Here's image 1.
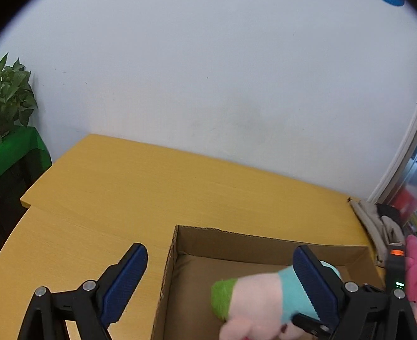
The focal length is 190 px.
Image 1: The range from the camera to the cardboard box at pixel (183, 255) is 33cm.
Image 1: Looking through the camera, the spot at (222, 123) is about 62cm away.
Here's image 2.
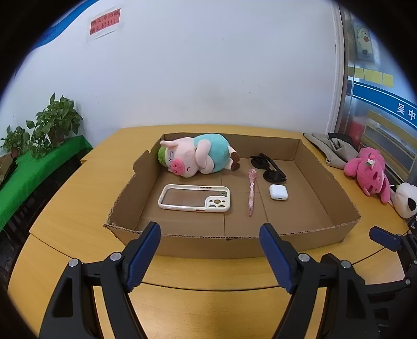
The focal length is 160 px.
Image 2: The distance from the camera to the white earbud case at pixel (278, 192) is 34cm.
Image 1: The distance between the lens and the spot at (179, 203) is 46cm.
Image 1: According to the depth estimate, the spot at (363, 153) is 62cm from the camera.
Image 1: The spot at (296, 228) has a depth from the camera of 47cm.
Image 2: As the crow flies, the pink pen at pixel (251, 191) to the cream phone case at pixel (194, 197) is 13cm.
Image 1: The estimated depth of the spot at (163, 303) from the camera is 21cm.
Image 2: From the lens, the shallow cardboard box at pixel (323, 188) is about 33cm away.
